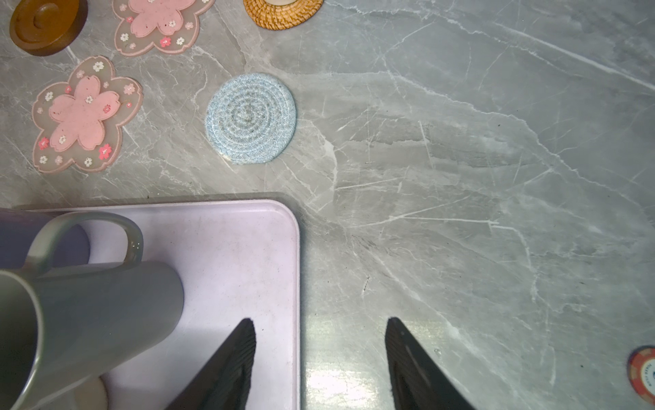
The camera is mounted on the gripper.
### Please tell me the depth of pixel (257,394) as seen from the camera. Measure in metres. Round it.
Approximately 0.21 m

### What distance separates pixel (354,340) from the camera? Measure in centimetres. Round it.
Approximately 21 cm

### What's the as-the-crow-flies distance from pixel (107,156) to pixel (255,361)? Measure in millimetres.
Approximately 278 mm

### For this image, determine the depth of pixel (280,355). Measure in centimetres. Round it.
Approximately 21 cm

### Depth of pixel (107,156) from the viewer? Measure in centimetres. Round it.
Approximately 28 cm

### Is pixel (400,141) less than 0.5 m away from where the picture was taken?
Yes

